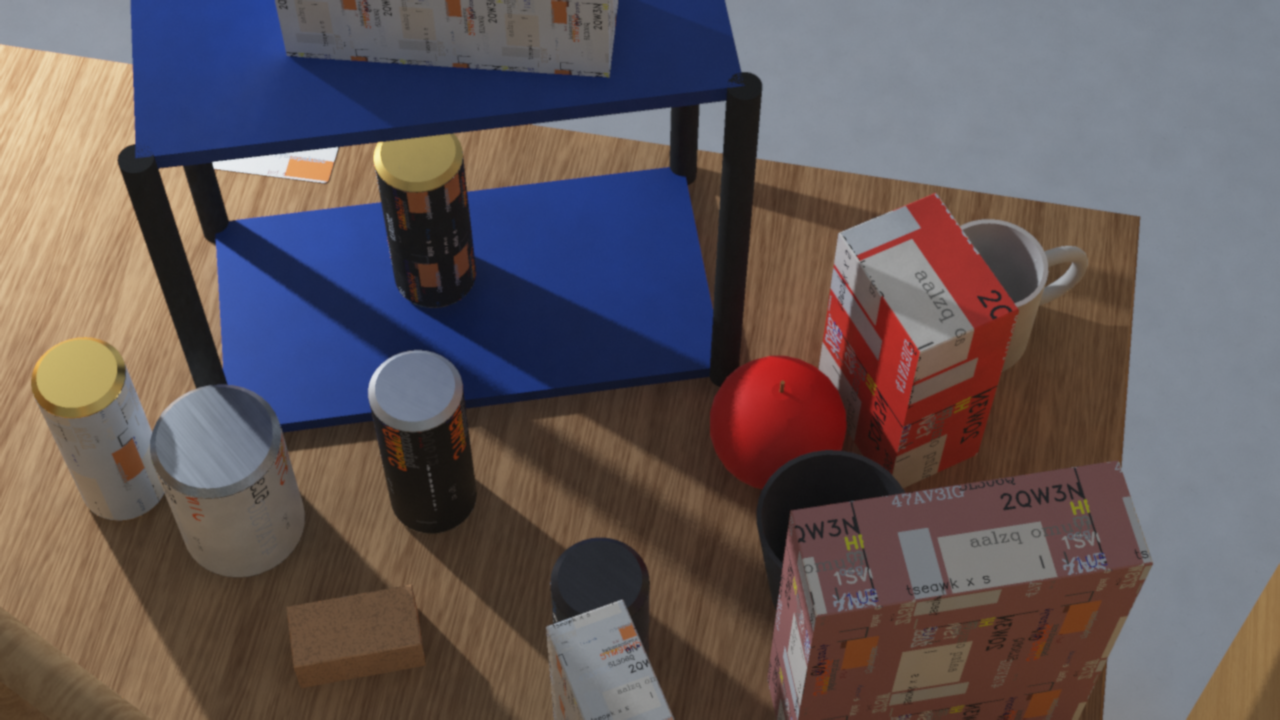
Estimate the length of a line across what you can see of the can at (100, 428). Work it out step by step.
Physical size ≈ 5.2 cm
Opposite edges: (59, 449), (142, 409)
Size in pixels = √((142 − 59)² + (449 − 409)²) = 92 px
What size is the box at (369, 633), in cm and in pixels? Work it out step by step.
Physical size ≈ 7.4 cm
Opposite edges: (291, 647), (419, 625)
Size in pixels = √((419 − 291)² + (647 − 625)²) = 130 px
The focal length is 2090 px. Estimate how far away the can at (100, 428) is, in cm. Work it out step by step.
Distance = focal length × physical size / size in pixels = 2090 × 5.2 / 92 = 118.1 cm
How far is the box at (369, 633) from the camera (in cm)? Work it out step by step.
Distance = focal length × physical size / size in pixels = 2090 × 7.4 / 130 = 119.0 cm
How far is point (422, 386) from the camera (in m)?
1.171
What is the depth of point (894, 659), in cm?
107.4
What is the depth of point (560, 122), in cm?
252.6
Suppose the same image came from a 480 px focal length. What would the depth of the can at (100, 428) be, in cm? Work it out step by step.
Distance = focal length × physical size / size in pixels = 480 × 5.2 / 92 = 27.1 cm
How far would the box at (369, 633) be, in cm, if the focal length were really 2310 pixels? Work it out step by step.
Distance = focal length × physical size / size in pixels = 2310 × 7.4 / 130 = 131.5 cm
